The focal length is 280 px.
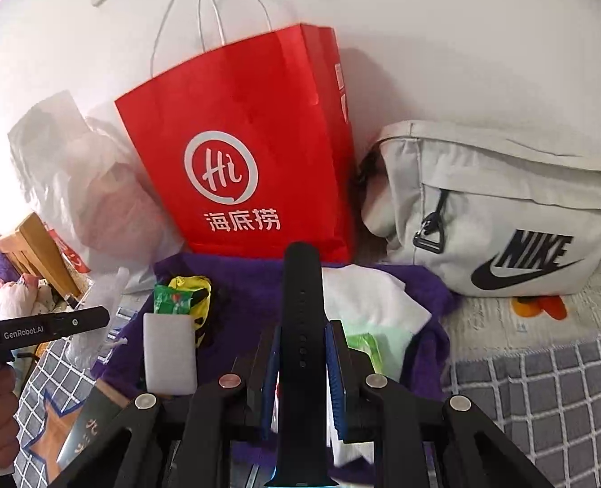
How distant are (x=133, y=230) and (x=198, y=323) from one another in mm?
166

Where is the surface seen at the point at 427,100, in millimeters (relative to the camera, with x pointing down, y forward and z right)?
(-177, 280, 153)

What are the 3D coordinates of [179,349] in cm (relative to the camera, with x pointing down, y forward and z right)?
(9.8, 23.1, -11.5)

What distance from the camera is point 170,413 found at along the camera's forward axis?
2.47 inches

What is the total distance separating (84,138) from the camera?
0.835ft

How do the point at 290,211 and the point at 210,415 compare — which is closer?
the point at 210,415

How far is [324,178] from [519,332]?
0.26 metres

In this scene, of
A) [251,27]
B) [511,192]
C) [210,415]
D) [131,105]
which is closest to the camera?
[210,415]

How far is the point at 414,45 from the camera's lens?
0.24m

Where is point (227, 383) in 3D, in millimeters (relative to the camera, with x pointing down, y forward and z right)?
(42, 74, -22)

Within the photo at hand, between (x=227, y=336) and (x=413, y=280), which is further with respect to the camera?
(x=227, y=336)

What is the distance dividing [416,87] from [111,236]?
43.0 centimetres

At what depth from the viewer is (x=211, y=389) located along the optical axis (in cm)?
6.9

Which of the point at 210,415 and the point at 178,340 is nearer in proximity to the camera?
the point at 210,415

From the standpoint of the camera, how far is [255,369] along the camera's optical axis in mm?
82

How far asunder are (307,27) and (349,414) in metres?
0.25

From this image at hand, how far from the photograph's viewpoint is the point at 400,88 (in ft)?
0.92

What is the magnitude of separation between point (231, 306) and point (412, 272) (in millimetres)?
210

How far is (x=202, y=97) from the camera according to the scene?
21.7 centimetres

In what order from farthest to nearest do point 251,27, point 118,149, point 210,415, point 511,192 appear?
1. point 118,149
2. point 251,27
3. point 511,192
4. point 210,415

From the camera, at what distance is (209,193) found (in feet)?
0.95

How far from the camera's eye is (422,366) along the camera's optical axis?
0.20m

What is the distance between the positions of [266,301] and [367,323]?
0.14 metres
